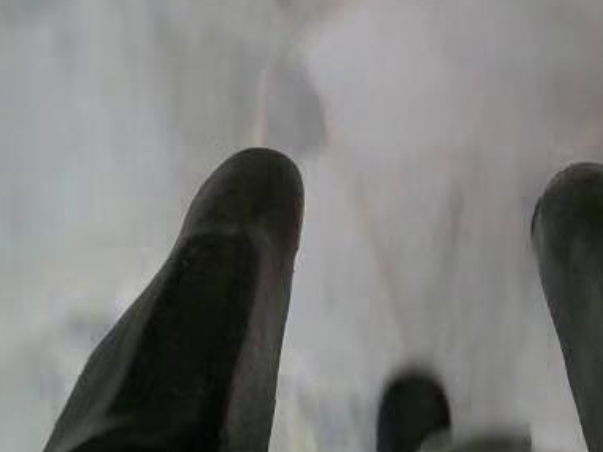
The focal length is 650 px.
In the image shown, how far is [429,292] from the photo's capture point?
2.143ft

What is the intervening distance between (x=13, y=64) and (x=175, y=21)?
211 millimetres

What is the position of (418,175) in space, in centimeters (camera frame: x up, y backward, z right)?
(5.4, -67.5, 12.5)

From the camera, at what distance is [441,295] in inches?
25.62

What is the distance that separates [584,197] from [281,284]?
45mm

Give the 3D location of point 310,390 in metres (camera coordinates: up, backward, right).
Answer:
(-0.162, -0.656, 0.011)

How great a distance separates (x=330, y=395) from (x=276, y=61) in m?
0.363

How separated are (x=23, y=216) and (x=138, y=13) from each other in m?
0.266

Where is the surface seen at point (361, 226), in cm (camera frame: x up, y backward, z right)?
(0.0, -67.4, 6.3)

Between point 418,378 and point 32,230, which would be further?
point 32,230

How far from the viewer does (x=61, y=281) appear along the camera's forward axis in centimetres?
71.5

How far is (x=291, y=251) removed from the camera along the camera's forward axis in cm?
10.1

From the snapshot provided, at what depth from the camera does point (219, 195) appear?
0.089 m

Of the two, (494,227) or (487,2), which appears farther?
(487,2)

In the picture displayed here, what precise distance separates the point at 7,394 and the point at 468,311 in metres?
0.477

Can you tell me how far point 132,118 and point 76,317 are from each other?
0.729 feet

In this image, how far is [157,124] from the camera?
72.9cm

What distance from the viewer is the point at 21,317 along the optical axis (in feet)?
2.347

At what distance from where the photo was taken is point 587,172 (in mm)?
92

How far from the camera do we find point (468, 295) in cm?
64.7

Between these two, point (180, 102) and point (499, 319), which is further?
point (180, 102)
